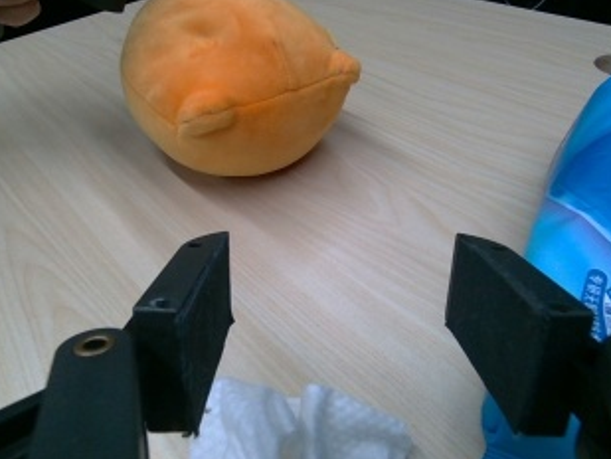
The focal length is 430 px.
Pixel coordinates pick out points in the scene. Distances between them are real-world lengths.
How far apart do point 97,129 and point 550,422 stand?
35.6 cm

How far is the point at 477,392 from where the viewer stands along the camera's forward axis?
0.564 feet

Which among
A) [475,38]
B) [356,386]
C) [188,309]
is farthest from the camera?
[475,38]

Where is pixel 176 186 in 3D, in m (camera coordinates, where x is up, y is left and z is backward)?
(0.028, 0.084, -0.280)

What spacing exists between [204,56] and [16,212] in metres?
0.163

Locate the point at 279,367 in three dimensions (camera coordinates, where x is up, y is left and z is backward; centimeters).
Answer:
(-5.9, 1.1, -18.5)

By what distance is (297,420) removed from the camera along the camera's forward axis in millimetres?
139

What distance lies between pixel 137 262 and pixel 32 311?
0.182 ft

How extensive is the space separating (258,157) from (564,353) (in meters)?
0.199

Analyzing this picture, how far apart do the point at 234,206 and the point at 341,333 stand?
0.109 m

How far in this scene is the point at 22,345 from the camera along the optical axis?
19.9 centimetres

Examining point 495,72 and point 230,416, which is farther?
point 495,72

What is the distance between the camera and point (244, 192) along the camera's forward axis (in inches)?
10.68

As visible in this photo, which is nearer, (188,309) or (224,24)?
(188,309)

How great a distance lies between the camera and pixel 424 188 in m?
0.264

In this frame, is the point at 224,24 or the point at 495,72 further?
the point at 495,72

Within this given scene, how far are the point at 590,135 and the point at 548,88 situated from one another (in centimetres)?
18.0

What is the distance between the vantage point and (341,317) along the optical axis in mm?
201

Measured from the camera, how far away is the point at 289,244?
9.33 inches

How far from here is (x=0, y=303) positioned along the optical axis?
0.716 ft

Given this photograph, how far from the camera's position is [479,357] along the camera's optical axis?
0.086 meters

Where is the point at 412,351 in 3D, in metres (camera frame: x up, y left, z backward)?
(-0.053, -0.046, -0.187)

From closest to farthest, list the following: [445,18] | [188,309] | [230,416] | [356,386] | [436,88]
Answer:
[188,309]
[230,416]
[356,386]
[436,88]
[445,18]
